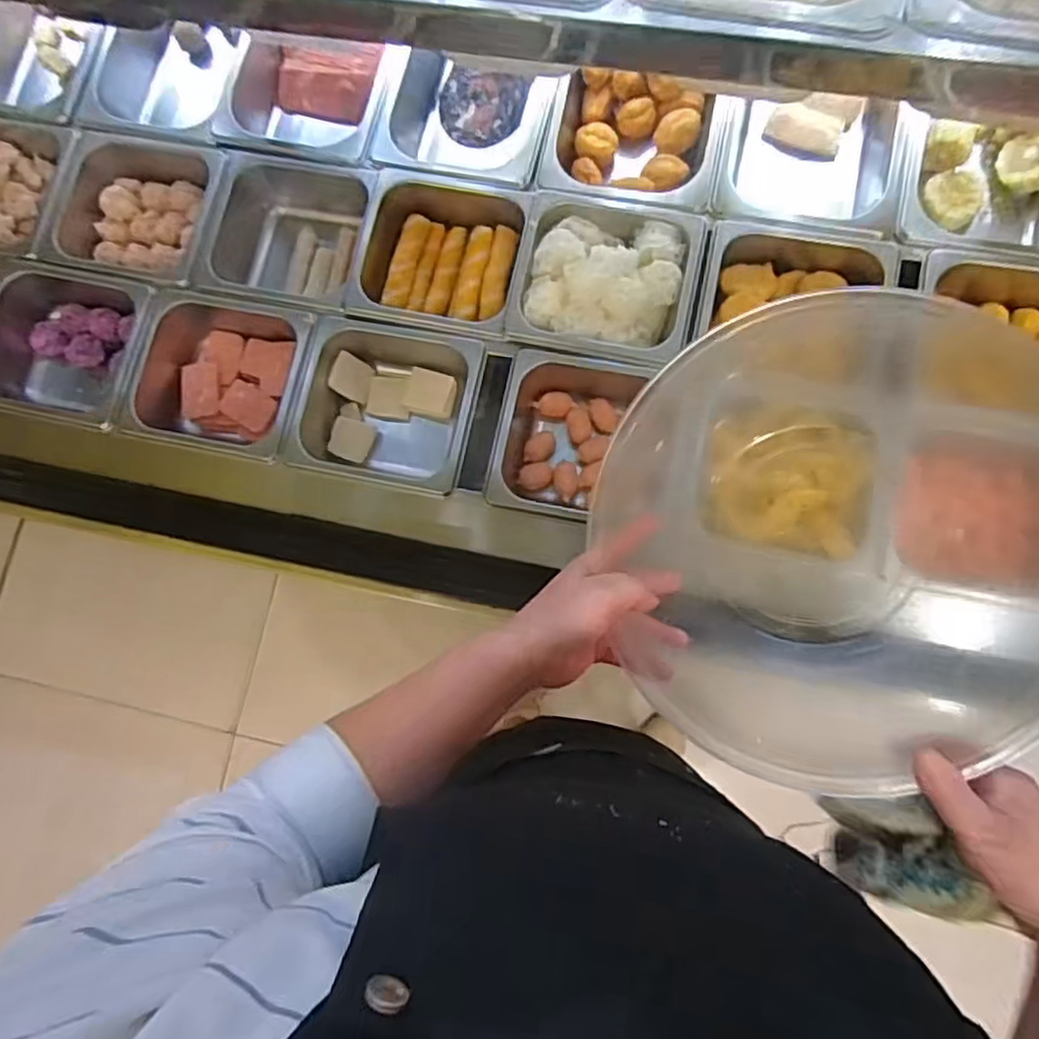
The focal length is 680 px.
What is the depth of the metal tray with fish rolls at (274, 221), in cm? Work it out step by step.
Edges: (212, 216), (359, 244)
True size ≈ 16.1 cm
Size in the image = sqrt((359 - 212)^2 + (244 - 216)^2) = 150 px
Depth = focal length * true size / size in the image = 680 * 16.1 / 150 = 73.0 cm
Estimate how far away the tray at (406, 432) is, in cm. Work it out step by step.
Edges: (302, 386), (470, 420)
True size ≈ 17.4 cm
Size in the image = sqrt((470 - 302)^2 + (420 - 386)^2) = 171 px
Depth = focal length * true size / size in the image = 680 * 17.4 / 171 = 69.2 cm
